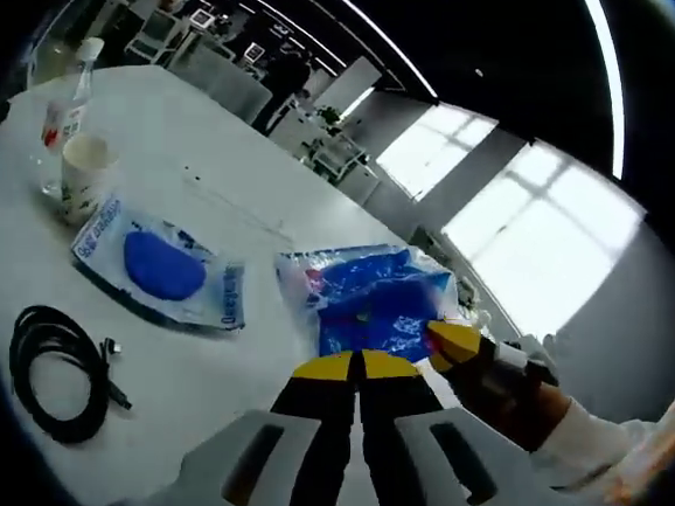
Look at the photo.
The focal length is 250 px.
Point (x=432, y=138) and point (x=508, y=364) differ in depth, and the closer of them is point (x=508, y=364).
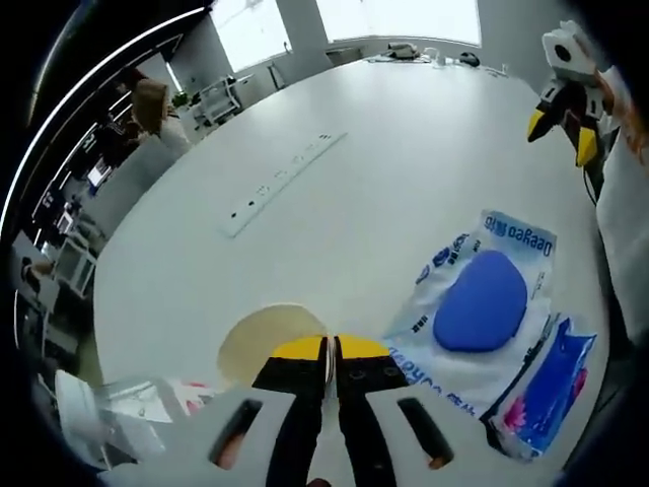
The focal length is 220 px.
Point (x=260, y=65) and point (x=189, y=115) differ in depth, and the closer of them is point (x=189, y=115).
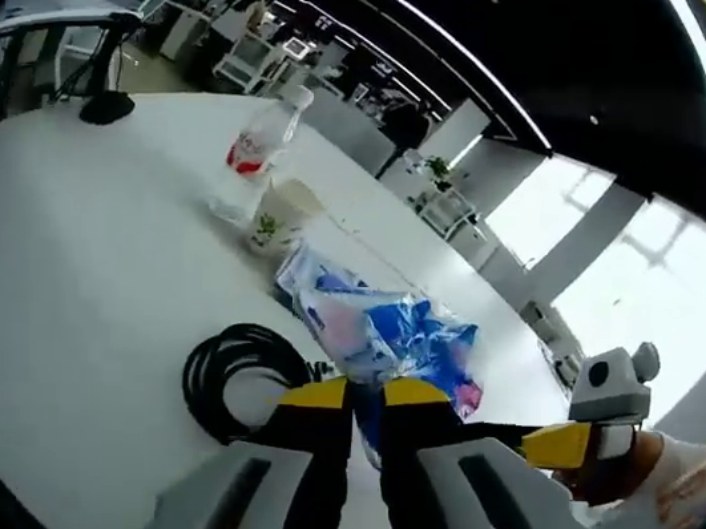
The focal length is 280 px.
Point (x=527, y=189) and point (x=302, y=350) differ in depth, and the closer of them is point (x=302, y=350).
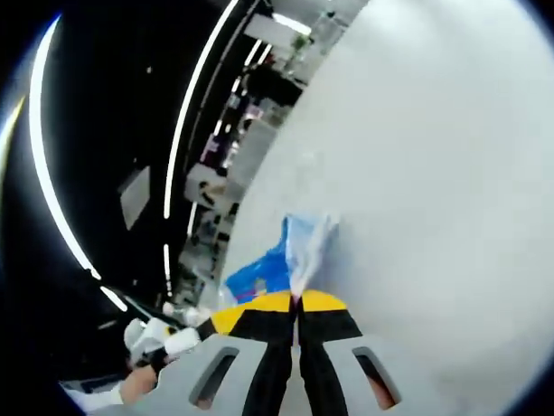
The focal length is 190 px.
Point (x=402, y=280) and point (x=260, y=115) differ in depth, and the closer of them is point (x=402, y=280).
